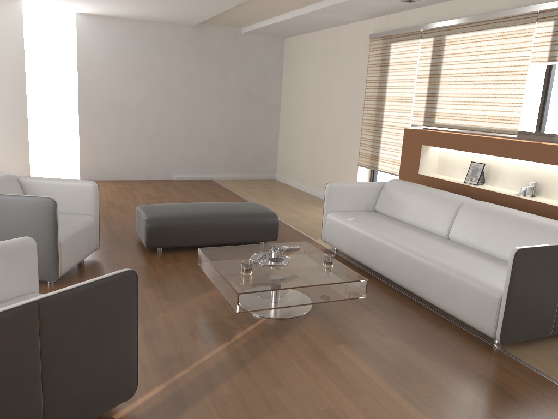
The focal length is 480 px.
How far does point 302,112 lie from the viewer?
26.2 feet

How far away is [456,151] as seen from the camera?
16.7ft

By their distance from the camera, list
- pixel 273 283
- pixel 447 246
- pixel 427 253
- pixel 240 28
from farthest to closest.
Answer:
pixel 240 28 > pixel 447 246 > pixel 427 253 > pixel 273 283

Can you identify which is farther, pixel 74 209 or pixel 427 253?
pixel 74 209

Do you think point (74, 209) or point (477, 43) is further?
point (477, 43)

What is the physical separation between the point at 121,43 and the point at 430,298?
6.24 m

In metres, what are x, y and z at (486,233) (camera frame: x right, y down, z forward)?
(1.58, 0.18, 3.68)

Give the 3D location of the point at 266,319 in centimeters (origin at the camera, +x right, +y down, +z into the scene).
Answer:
(-8, 72, 317)

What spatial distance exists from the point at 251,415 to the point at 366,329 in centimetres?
116

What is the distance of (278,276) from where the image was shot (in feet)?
10.2

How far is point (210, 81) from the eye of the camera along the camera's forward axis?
8.15m

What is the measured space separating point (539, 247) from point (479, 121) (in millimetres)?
2076

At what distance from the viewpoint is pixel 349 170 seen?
674cm

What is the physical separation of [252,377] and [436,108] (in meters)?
3.72

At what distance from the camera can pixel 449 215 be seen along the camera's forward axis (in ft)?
13.3

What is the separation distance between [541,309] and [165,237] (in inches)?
117

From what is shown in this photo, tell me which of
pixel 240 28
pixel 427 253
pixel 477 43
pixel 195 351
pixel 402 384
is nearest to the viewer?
pixel 402 384

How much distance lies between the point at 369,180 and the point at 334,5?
7.64 feet

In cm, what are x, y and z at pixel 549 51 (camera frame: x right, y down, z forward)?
(219, -128, 391)

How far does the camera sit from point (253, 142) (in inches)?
343

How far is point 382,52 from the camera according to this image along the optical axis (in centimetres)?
594

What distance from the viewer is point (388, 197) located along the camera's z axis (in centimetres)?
480

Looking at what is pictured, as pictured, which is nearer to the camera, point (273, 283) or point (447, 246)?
point (273, 283)
